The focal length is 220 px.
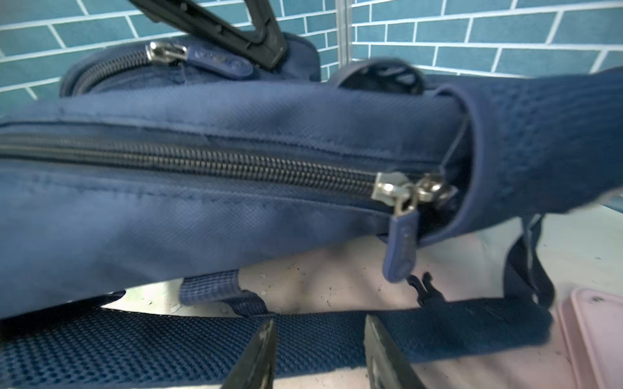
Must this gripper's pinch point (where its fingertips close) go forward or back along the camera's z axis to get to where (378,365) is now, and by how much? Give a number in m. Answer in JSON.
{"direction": "back", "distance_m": 0.021}

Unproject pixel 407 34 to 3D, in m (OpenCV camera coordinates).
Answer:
(0.215, -0.375, 0.519)

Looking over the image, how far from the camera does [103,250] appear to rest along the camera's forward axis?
3.55 inches

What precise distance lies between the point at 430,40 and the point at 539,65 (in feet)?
0.692

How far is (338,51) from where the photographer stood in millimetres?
713

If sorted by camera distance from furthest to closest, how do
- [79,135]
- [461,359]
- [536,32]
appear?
1. [536,32]
2. [461,359]
3. [79,135]

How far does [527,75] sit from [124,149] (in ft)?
1.755

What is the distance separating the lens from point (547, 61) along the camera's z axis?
0.336 metres

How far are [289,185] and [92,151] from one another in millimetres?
78

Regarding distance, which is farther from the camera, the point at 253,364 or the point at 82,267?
the point at 82,267

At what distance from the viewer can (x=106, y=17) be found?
443 millimetres

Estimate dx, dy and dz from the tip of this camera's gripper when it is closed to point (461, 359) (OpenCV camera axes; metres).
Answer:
(0.132, 0.081, 0.103)

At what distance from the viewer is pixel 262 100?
8.5cm

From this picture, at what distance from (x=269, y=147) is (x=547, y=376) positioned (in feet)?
0.916

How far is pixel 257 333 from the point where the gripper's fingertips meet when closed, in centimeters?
2.7

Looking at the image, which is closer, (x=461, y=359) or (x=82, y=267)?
(x=82, y=267)

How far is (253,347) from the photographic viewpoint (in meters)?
0.072

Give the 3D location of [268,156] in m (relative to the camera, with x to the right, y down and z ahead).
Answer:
(-0.019, -0.017, 0.087)

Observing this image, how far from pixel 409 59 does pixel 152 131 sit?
0.621m

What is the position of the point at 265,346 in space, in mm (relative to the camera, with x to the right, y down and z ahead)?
(-17, 46, 74)

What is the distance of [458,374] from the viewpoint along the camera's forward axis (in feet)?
0.622

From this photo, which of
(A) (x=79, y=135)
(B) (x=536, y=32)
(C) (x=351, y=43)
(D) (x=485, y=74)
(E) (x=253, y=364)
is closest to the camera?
(E) (x=253, y=364)

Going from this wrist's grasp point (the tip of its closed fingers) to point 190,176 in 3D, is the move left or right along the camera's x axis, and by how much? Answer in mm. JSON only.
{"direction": "left", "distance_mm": 49}

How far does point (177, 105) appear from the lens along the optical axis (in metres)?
0.085

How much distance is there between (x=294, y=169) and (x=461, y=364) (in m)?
0.228

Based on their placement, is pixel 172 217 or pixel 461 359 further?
pixel 461 359

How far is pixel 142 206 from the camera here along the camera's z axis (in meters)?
0.087
